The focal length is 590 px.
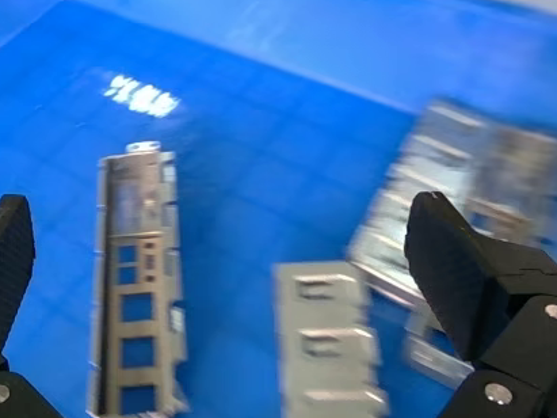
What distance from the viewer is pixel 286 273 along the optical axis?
10.24 inches

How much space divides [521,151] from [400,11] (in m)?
0.09

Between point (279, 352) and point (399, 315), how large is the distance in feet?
0.18

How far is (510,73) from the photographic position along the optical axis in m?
0.30

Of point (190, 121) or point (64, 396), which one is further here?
point (190, 121)

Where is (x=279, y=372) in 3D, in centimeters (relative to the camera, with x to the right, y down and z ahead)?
(0.0, 6.8, 25.1)

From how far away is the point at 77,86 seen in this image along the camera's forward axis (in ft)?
1.19

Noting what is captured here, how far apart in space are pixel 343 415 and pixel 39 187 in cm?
19.8

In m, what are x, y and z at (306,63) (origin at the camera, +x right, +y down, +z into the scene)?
(0.016, -0.088, 0.360)

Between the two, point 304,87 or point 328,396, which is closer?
point 328,396

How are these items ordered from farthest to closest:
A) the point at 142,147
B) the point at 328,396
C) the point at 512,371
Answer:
1. the point at 142,147
2. the point at 328,396
3. the point at 512,371

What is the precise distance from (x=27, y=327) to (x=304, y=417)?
0.435 ft

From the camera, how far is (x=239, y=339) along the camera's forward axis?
0.851 ft

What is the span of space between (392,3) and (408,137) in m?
0.07

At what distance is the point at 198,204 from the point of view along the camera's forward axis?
30.6cm

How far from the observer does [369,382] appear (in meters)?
0.23

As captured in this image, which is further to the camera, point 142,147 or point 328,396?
point 142,147

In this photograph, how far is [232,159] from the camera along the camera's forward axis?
32.5 cm

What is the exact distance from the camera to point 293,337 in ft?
0.79

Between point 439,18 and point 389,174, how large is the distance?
0.264 feet

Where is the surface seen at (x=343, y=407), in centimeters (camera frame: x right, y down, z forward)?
(2.2, 7.1, 22.1)

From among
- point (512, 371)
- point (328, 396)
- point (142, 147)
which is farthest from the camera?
point (142, 147)

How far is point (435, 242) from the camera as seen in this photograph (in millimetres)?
149
